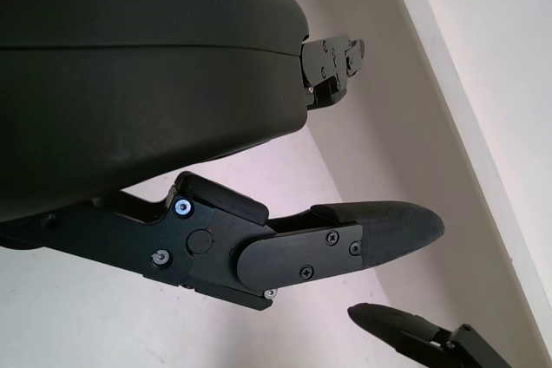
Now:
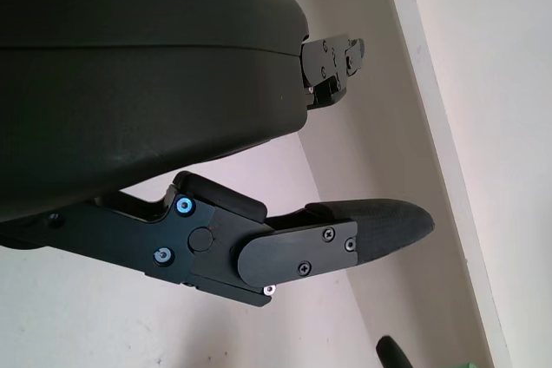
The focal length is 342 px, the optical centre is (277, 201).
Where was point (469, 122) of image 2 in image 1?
[496, 111]
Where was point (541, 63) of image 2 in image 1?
out of view
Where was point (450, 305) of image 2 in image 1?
[498, 312]
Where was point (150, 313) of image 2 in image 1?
[164, 343]
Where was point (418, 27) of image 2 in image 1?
[430, 16]
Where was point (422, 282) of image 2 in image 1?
[463, 289]
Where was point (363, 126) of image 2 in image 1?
[381, 127]
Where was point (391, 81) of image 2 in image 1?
[406, 76]
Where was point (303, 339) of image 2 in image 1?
[339, 361]
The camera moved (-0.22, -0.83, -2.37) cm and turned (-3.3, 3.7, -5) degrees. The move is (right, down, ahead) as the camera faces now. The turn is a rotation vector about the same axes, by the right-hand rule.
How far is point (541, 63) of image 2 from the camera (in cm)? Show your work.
Match in image 1: out of view, so can't triangulate
Depth ≈ 44.0 cm
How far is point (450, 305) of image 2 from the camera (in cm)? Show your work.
Match in image 1: (498, 312)
Lens distortion: small
Corrected for the turn = (498, 312) rotated by (3.3, -3.7, 5) degrees = (455, 304)
Shift in x = 455 - 450 = 5 px, too small to triangulate
Depth ≈ 56.7 cm
